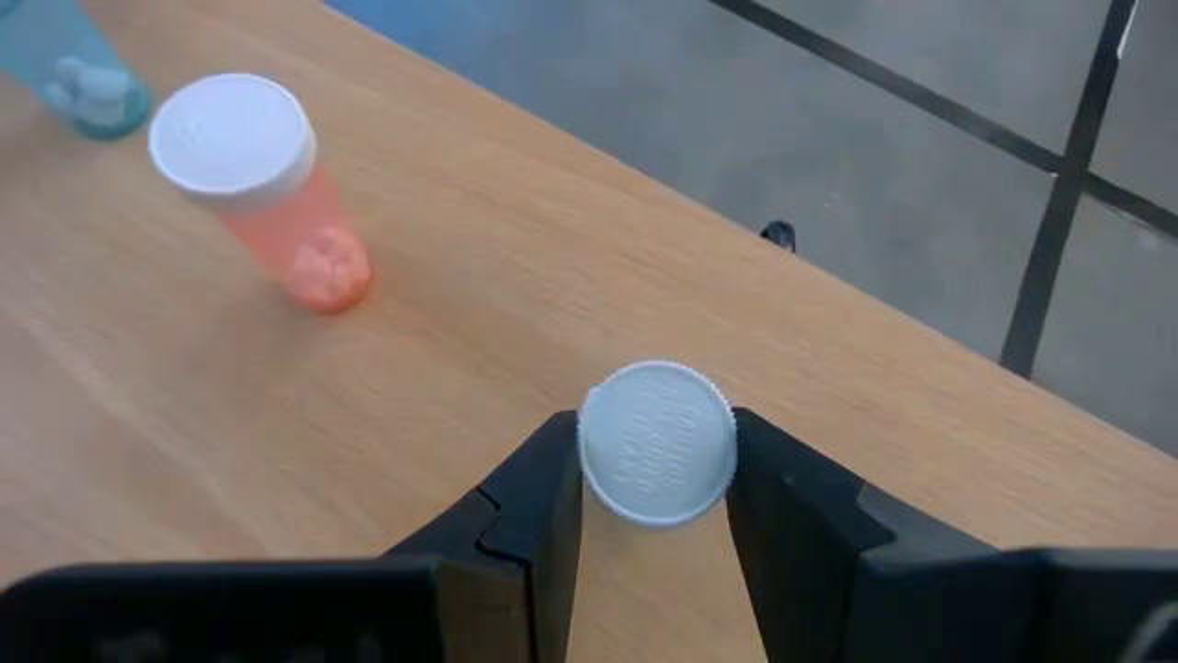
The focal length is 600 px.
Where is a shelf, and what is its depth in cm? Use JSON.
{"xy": [370, 424], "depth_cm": 15.0}
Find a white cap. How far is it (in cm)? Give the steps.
Position in the image: (626, 466)
Edges: (657, 361), (657, 525)
Size in pixels = 525 - 361 = 164 px
Physical size: about 2.6 cm
Depth = focal length * physical size / size in pixels = 600 * 2.6 / 164 = 9.5 cm
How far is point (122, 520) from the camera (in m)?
0.135
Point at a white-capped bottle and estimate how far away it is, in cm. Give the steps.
Position in the image: (658, 442)
Edges: (657, 361), (657, 525)
Size in pixels = 525 - 361 = 164 px
Physical size: about 2.6 cm
Depth = focal length * physical size / size in pixels = 600 * 2.6 / 164 = 9.5 cm
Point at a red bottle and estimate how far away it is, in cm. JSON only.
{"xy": [260, 175], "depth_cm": 10.3}
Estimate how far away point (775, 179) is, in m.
1.425
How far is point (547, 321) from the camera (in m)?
0.165
